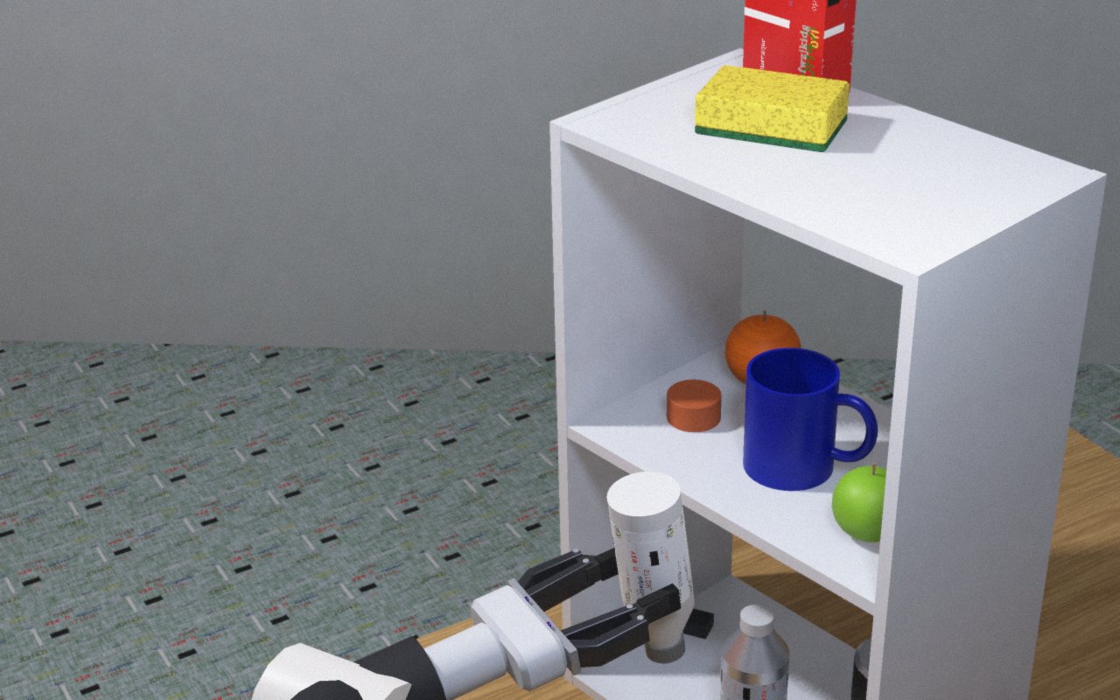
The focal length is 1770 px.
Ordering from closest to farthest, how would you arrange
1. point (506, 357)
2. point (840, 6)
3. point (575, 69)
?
point (840, 6), point (575, 69), point (506, 357)

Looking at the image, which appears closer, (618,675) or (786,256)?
(618,675)

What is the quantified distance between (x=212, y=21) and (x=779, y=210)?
2523mm

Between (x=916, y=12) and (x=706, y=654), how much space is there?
2051 mm

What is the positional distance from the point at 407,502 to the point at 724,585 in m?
1.68

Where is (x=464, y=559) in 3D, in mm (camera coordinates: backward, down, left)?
(-3293, 389, 178)

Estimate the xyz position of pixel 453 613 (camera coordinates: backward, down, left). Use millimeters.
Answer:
(-3158, 470, 189)

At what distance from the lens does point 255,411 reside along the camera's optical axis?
3748mm

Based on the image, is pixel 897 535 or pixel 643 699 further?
pixel 643 699

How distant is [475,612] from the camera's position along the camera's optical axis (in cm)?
126.1

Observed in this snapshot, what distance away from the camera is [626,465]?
1535 mm

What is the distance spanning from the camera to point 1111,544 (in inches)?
75.15

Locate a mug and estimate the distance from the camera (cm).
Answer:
[796, 422], 145.2 cm

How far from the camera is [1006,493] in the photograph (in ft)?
4.64

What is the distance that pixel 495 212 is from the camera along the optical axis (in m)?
3.77

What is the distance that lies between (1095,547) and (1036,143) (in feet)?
6.05

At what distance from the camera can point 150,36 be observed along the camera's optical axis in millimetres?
3621

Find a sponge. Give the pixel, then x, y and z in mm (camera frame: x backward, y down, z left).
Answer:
(772, 108), at (-1376, -188, -165)

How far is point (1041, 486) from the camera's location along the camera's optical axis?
1455 millimetres
